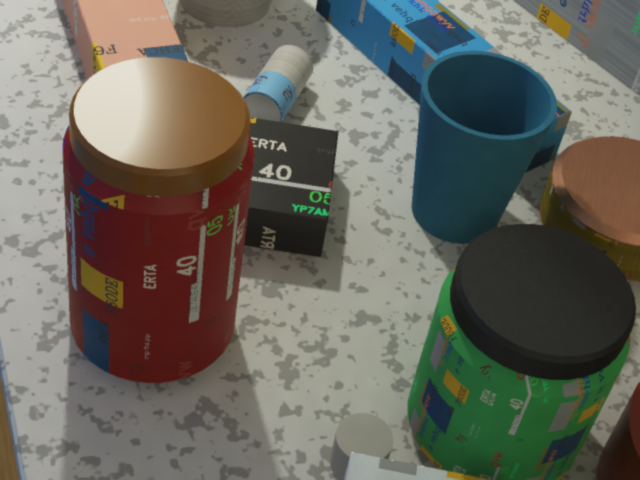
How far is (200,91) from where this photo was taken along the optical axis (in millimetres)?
487

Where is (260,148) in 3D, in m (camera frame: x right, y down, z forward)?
(-0.032, -0.049, 0.629)

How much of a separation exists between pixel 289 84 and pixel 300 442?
0.755 ft

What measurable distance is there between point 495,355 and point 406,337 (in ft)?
0.400

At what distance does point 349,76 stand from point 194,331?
0.845 feet

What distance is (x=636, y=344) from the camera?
60.4cm

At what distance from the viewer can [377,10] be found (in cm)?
71.4

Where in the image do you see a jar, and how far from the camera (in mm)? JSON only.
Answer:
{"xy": [155, 216], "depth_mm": 464}

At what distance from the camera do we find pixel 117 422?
53.3 centimetres

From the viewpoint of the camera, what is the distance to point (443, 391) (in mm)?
502

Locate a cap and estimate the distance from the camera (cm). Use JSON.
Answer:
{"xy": [359, 440], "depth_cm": 51.7}

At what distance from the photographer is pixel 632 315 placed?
481 millimetres

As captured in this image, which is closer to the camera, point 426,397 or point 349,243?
point 426,397

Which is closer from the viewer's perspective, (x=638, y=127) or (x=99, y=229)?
(x=99, y=229)

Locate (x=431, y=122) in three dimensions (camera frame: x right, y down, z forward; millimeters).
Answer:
(55, -58, 586)

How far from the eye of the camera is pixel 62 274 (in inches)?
23.17

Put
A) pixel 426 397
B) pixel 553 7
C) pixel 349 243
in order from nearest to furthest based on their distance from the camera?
pixel 426 397, pixel 349 243, pixel 553 7

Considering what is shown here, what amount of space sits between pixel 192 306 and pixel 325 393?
0.285ft

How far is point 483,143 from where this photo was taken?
574mm
